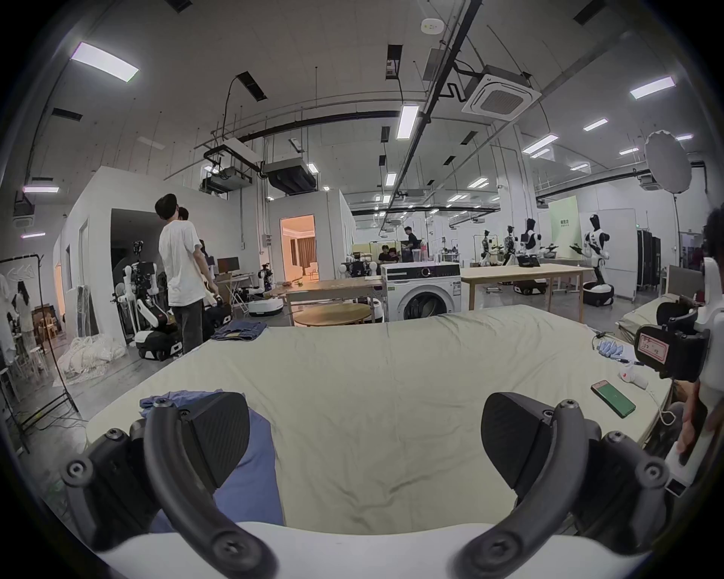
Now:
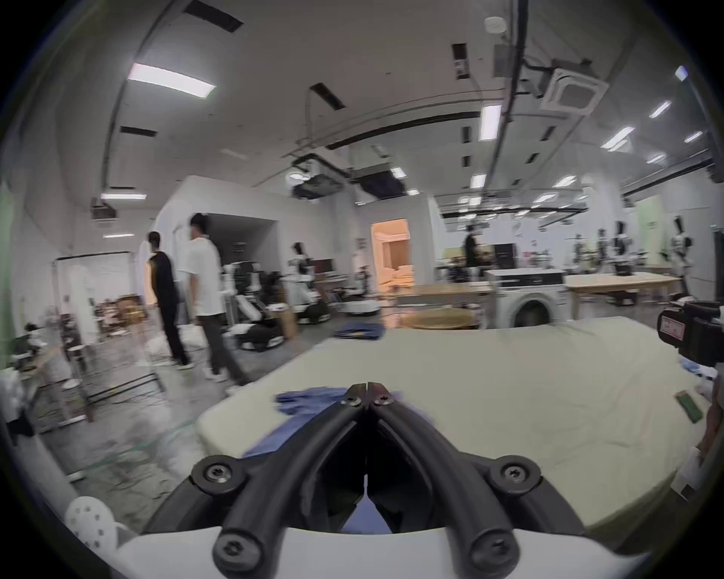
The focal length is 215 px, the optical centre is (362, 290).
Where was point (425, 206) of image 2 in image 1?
[334, 202]
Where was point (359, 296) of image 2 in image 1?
[261, 295]
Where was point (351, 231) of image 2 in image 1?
[258, 227]
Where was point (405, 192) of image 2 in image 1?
[315, 188]
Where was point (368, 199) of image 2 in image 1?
[277, 194]
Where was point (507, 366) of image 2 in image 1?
[376, 363]
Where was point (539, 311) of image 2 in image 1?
[434, 302]
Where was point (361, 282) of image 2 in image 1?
[263, 281]
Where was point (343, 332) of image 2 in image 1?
[221, 334]
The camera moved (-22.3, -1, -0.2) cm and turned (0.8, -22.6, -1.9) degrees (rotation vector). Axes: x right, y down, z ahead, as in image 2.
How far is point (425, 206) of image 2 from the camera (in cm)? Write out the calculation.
Match in image 1: (334, 202)
Lens distortion: small
Without the rotation = (334, 202) rotated by (-0.8, 22.6, 1.9) degrees = (423, 203)
Shift in y = 203 - 206 = -3 px, too small to triangulate
Estimated depth ≈ 612.3 cm
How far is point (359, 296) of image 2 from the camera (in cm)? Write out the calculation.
Match in image 1: (261, 295)
Lens distortion: too large to triangulate
Estimated depth ≈ 420.0 cm
